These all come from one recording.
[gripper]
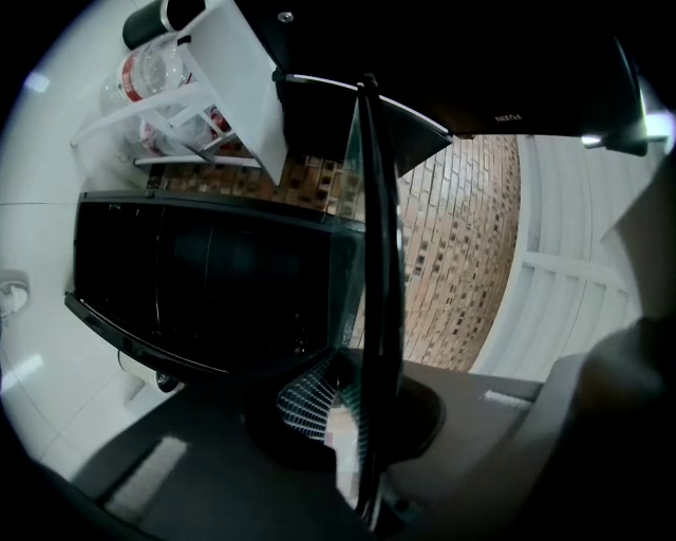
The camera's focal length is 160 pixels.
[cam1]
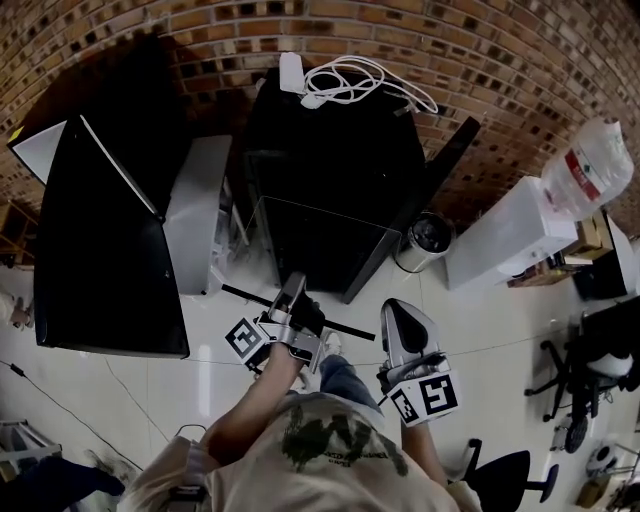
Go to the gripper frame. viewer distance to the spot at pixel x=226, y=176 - 56.0 cm
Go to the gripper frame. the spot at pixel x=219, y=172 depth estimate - 54.9 cm
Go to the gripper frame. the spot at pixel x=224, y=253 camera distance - 46.8 cm
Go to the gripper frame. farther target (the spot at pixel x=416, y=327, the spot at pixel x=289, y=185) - the spot at pixel x=416, y=327
